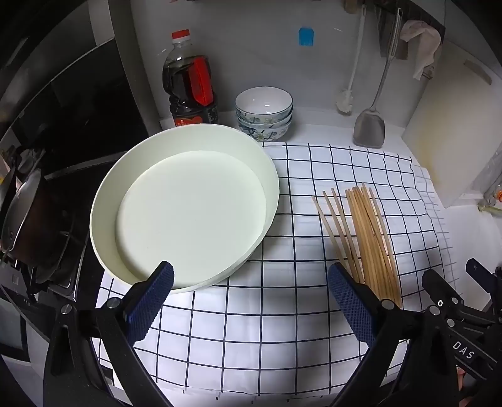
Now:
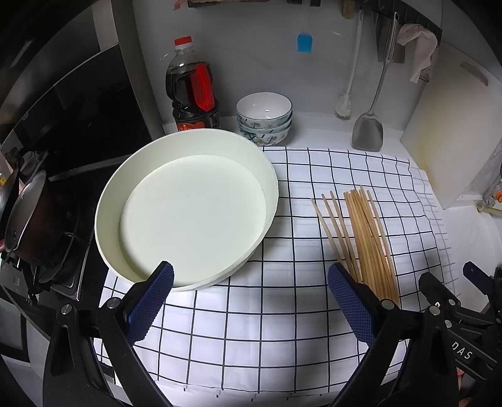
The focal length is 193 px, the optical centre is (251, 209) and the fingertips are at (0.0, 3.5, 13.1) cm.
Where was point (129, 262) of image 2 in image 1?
[125, 262]
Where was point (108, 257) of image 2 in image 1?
[103, 258]
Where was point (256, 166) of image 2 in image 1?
[256, 162]
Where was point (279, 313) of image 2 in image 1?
[279, 314]
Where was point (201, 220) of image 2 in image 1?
[199, 218]
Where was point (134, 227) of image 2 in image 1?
[130, 226]
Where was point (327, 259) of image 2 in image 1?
[328, 258]
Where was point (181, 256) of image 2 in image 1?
[179, 257]
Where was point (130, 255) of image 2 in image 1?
[127, 255]
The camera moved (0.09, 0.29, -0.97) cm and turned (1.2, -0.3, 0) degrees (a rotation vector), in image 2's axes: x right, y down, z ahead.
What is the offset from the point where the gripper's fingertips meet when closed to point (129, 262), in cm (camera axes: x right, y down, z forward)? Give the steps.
In image 1: (125, 262)
Lens distortion: too large to triangulate
Depth ≈ 24.9 cm
Right of the camera ≈ -19.0 cm
Down from the camera ≈ 8.3 cm
From the fingertips = (right, down, depth) − fingertips = (-19.0, 8.3, 24.9) − (0.0, 3.5, 13.1) = (-19.0, 4.8, 11.8) cm
Would closing now pinch that exact spot? no
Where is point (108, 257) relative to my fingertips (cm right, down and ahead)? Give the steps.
In image 1: (103, 258)
Lens distortion: too large to triangulate
Depth ≈ 20.4 cm
Right of the camera ≈ -19.4 cm
Down from the camera ≈ 6.6 cm
From the fingertips = (right, down, depth) − fingertips = (-19.4, 6.6, 20.4) − (0.0, 3.5, 13.1) = (-19.4, 3.1, 7.3) cm
Would closing now pinch that exact spot? no
